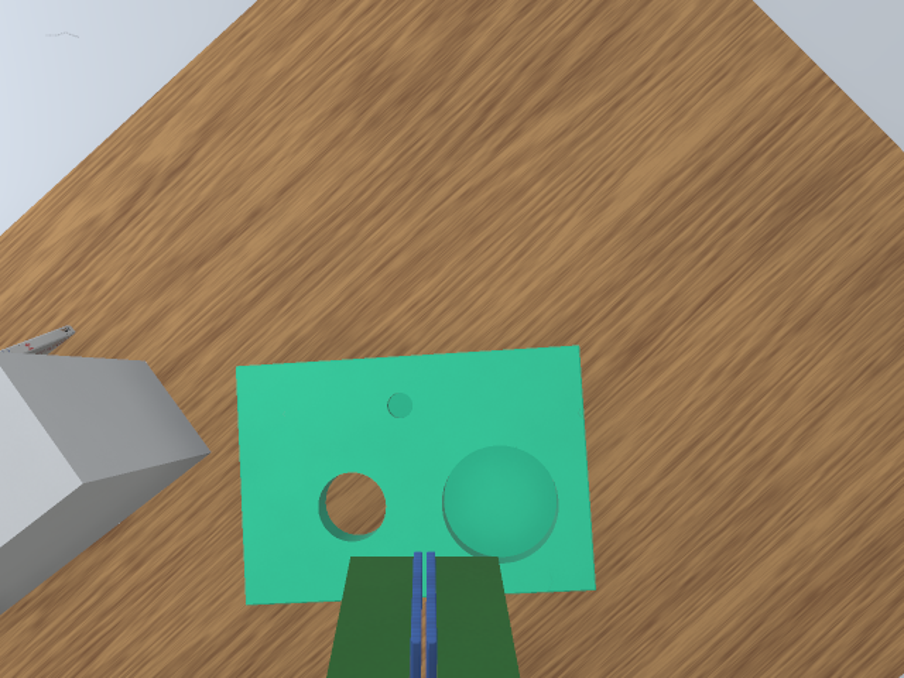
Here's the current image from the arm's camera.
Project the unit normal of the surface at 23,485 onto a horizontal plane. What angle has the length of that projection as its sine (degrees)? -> 0 degrees.
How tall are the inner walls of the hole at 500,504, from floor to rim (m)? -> 0.011 m.
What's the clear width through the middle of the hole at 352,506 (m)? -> 0.027 m.
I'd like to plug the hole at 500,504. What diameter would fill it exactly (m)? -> 0.046 m.
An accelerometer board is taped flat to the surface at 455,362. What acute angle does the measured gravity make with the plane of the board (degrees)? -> 90 degrees.
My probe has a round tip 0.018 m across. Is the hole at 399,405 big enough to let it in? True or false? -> False.
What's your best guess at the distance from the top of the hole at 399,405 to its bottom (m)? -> 0.004 m.
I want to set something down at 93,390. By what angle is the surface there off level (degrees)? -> 90 degrees.
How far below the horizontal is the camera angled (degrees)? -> 85 degrees.
